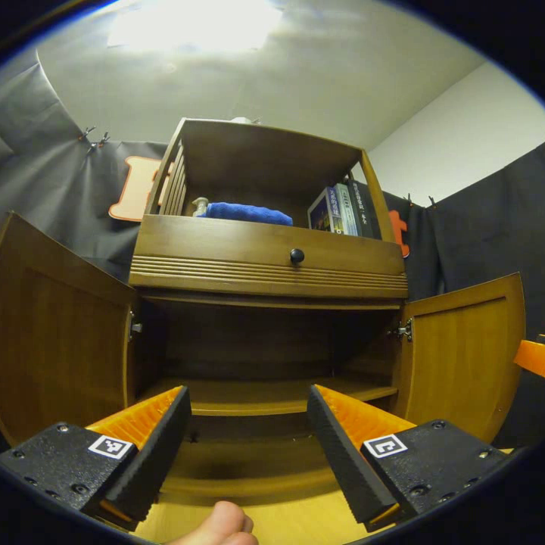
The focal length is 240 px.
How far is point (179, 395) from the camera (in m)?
0.132
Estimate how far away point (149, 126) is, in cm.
153.5
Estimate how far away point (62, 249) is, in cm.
17.1
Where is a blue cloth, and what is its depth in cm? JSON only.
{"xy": [225, 210], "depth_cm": 45.0}
